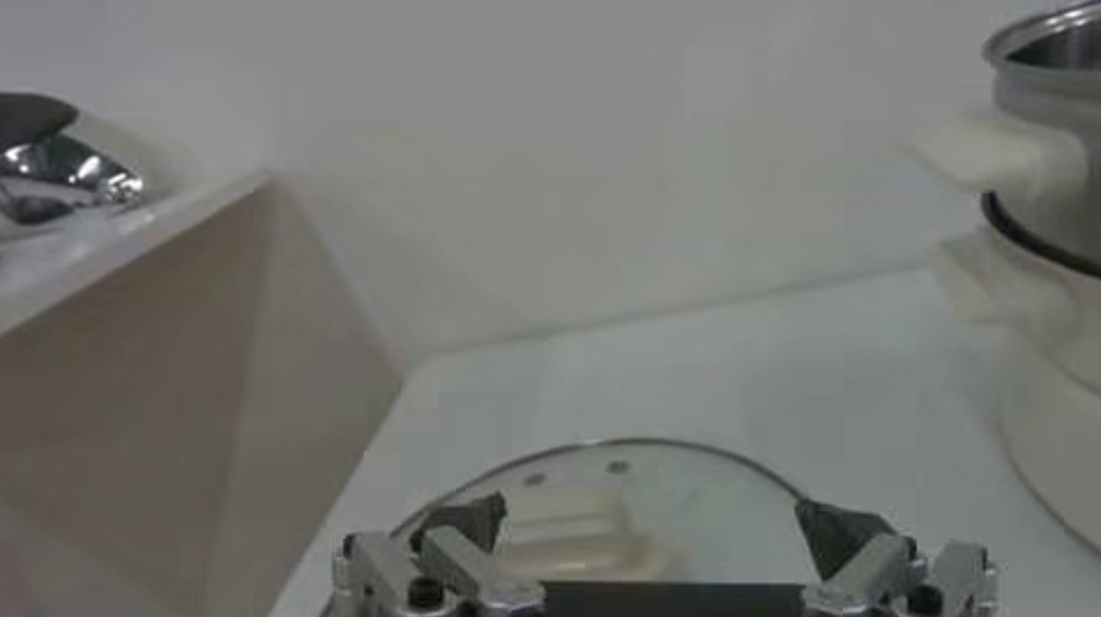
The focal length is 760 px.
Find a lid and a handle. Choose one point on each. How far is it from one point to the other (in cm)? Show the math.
Lid: pixel (604, 500), depth ≈ 38.2 cm
Handle: pixel (998, 153), depth ≈ 27.9 cm
Difference across the image ≈ 21.2 cm
Depth difference = 38.2 − 27.9 = 10.3 cm
Total distance = √(difference across the image² + depth difference²) = √(21.2² + 10.3²) = 23.6 cm
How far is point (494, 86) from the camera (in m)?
0.605
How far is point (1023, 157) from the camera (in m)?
0.272
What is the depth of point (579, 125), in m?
0.616
